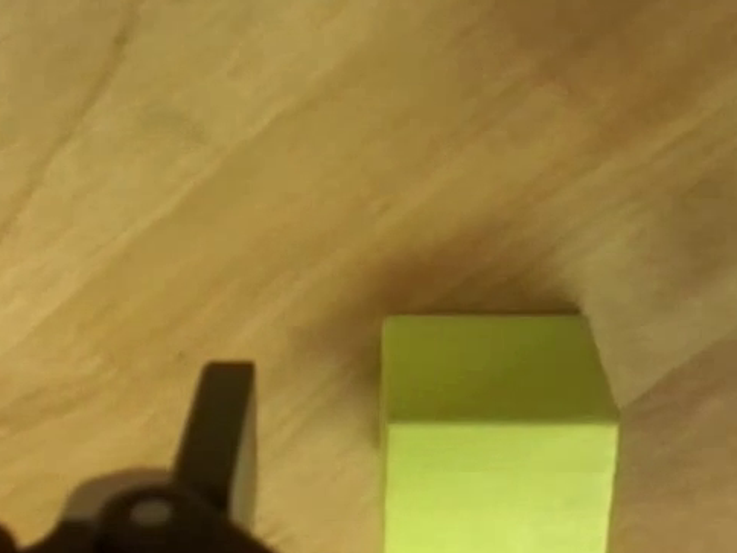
Prompt: is the yellow block at column 498, row 494 closer than 10 cm to the camera
Response: No.

Prompt: how far away is the spot at pixel column 725, row 357 from the yellow block at column 498, row 494
Response: 5.1 cm.

Prompt: Would the spot at pixel column 609, row 288 be more than 14 cm from the camera in this shot?
Response: Yes.

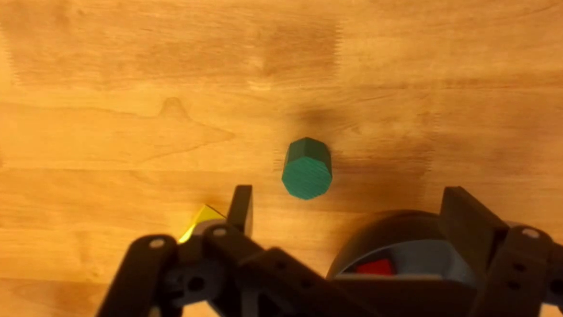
Prompt: is the green octagonal block at column 306, row 176 closer than 20 cm to the camera
Response: No.

Prompt: how far away is the green octagonal block at column 306, row 176 from the spot at pixel column 30, row 281
Response: 37.7 cm.

Prompt: Would the spot at pixel column 44, row 313 be more than 20 cm from the camera in this shot?
Response: Yes.

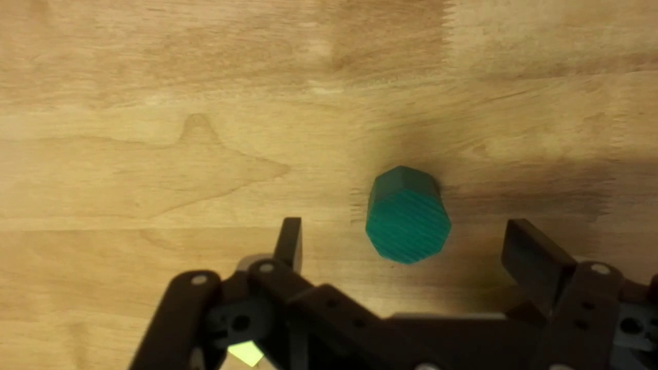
Prompt: is the yellow block at column 245, row 353 closer than 50 cm to the camera
Response: Yes.

Prompt: how far away is the green block at column 408, row 226 from the yellow block at column 245, row 353
Response: 13.3 cm.

Prompt: Would the green block at column 408, row 226 be more than 10 cm from the camera in this shot?
Response: Yes.

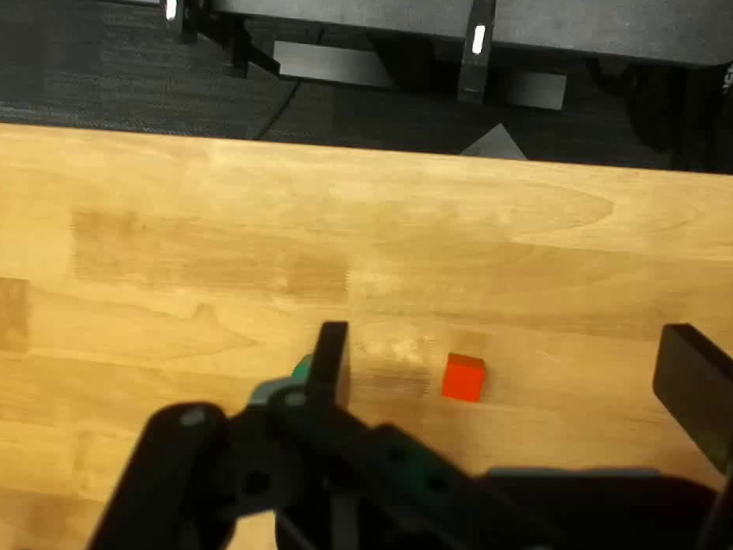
Prompt: is the spot at pixel column 727, row 302 closer than 20 cm to the camera
Response: No.

Prompt: how far away is the red block at column 464, row 378 from the spot at pixel column 431, row 169
Response: 18.5 cm.

Prompt: Would the red block at column 464, row 378 be more than 30 cm from the camera in this shot?
Response: Yes.

